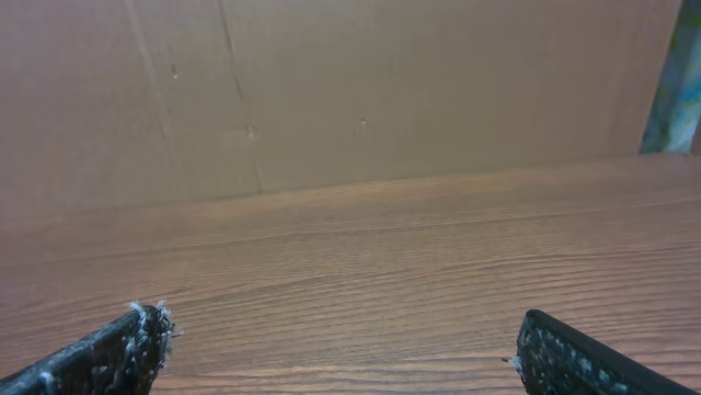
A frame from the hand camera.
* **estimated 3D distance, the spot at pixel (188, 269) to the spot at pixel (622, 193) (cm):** 59.9
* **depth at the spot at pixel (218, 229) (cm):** 54.2
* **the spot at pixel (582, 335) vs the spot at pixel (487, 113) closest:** spot at pixel (582, 335)
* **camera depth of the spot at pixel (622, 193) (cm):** 49.3
